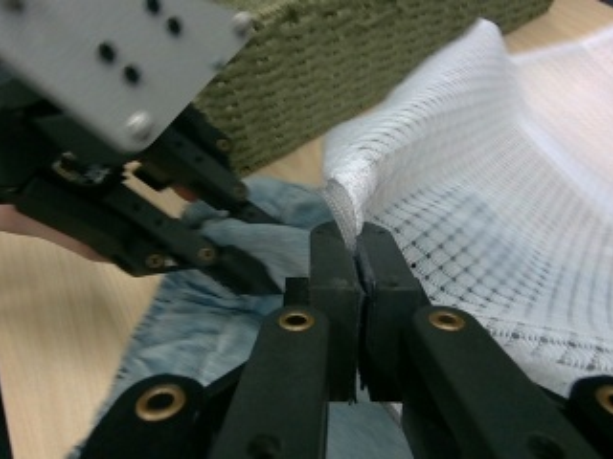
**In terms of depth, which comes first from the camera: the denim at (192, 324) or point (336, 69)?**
the denim at (192, 324)

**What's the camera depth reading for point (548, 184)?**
27.7 cm

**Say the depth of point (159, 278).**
28.5 cm

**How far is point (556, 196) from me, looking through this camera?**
27.2 cm

